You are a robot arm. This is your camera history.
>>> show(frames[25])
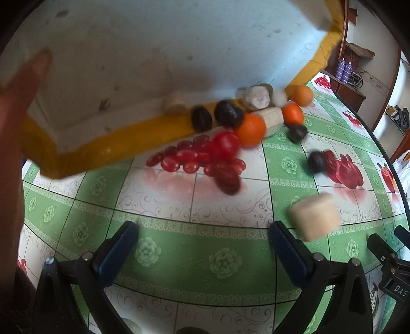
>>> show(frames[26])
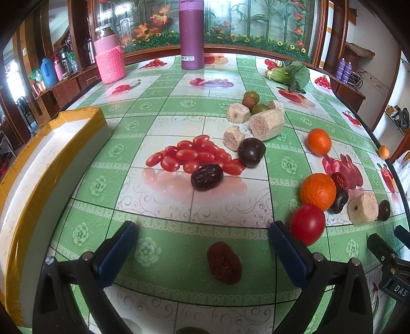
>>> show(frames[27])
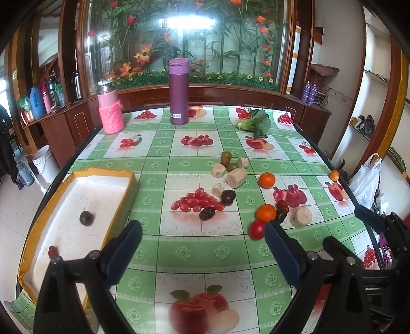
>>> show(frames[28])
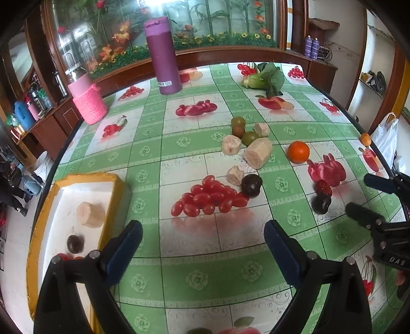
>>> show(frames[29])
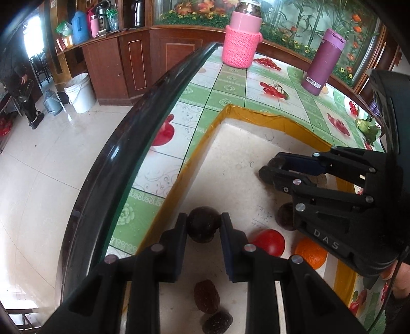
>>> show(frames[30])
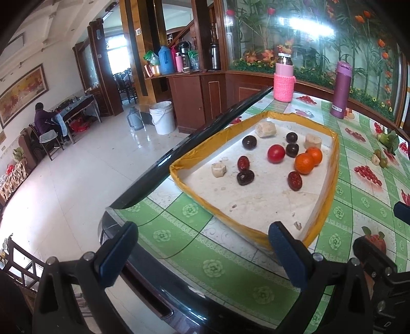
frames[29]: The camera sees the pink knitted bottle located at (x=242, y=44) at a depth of 243mm.
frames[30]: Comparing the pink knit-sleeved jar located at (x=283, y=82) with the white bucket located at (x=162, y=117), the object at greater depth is the white bucket.
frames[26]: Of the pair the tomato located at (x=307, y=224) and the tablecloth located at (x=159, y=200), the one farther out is the tablecloth.
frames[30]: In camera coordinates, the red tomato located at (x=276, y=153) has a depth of 233mm.
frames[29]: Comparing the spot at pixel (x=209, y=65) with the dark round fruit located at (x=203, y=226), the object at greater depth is the spot at pixel (x=209, y=65).
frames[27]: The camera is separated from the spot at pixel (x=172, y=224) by 245mm.
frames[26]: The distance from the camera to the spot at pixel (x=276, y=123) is 149mm.
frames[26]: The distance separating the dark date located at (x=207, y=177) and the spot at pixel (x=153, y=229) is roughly 58mm.
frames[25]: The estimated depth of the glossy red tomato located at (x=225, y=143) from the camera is 138mm.
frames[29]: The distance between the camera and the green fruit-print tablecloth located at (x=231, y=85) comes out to 254mm.
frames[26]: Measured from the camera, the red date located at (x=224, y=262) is 86mm away.
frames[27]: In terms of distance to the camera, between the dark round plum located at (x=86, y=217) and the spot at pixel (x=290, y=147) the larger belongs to the spot at pixel (x=290, y=147).
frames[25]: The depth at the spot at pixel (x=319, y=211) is 91mm.
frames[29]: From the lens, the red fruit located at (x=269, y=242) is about 107mm away.
